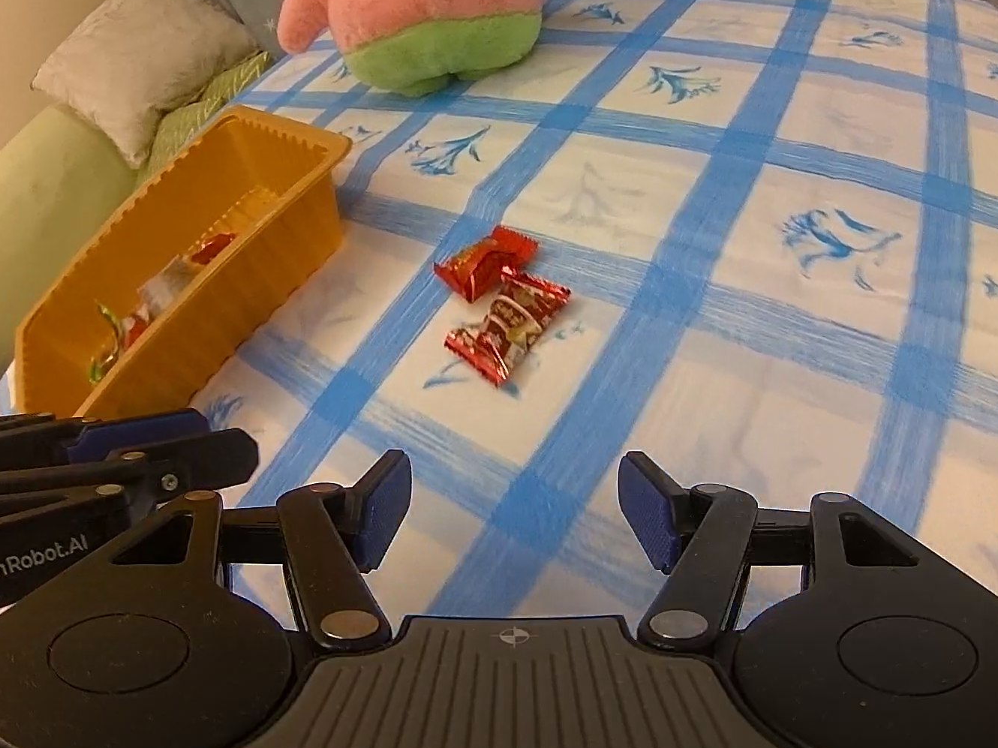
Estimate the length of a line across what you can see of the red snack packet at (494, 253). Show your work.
Real span ≈ 4.6 cm
Opposite edges: (449, 286), (522, 234)
Span in pixels = √((522 − 449)² + (286 − 234)²) = 90 px
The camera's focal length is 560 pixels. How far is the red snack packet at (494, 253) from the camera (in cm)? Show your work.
Distance = focal length × real span ÷ span in pixels = 560 × 4.6 ÷ 90 = 28.6 cm
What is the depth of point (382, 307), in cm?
29.0
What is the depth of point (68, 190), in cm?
96.5
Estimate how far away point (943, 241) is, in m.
0.204
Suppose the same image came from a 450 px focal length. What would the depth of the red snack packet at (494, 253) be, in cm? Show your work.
Distance = focal length × real span ÷ span in pixels = 450 × 4.6 ÷ 90 = 23.0 cm
